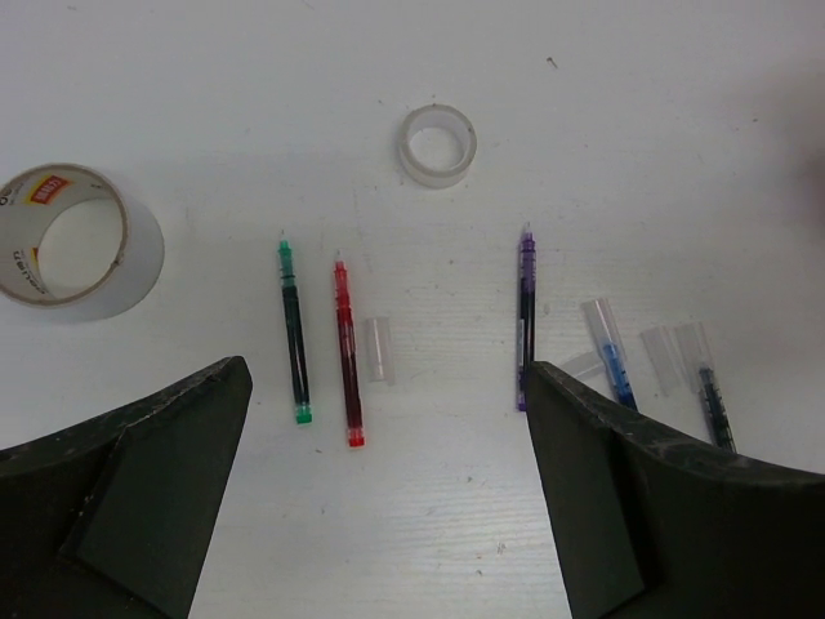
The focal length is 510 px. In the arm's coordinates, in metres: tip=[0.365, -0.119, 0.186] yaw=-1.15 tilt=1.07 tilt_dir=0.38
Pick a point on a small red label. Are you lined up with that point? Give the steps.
Small red label: pixel (53, 183)
Spot straight below the gripper: (375, 392)
Gap right in the image ≈ -0.194 m
Gap up in the image ≈ 0.120 m
Image right, in the arm's axes = (cos(yaw), sin(yaw)) = (cos(-1.15), sin(-1.15)) = (0.408, -0.913)
Image up, in the arm's axes = (-sin(yaw), cos(yaw)) = (0.913, 0.408)
Move = gap right * image right + gap up * image up = -0.194 * (0.408, -0.913) + 0.120 * (0.913, 0.408) = (0.030, 0.226) m
Goal = tip + move = (0.365, -0.119) + (0.030, 0.226) = (0.395, 0.107) m
Length of the move = sqrt(0.030^2 + 0.226^2) = 0.228 m
Lined up (within 0.02 m)? 0.228 >= 0.02, so no
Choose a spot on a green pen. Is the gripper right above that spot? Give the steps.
Green pen: pixel (288, 276)
Spot straight below the gripper: (375, 392)
Gap right in the image ≈ -0.056 m
Gap up in the image ≈ 0.071 m
Image right, in the arm's axes = (cos(yaw), sin(yaw)) = (cos(-1.15), sin(-1.15)) = (0.408, -0.913)
Image up, in the arm's axes = (-sin(yaw), cos(yaw)) = (0.913, 0.408)
Move = gap right * image right + gap up * image up = -0.056 * (0.408, -0.913) + 0.071 * (0.913, 0.408) = (0.042, 0.080) m
Goal = tip + move = (0.365, -0.119) + (0.042, 0.080) = (0.407, -0.039) m
Length of the move = sqrt(0.042^2 + 0.080^2) = 0.090 m
Lined up (within 0.02 m)? 0.090 >= 0.02, so no
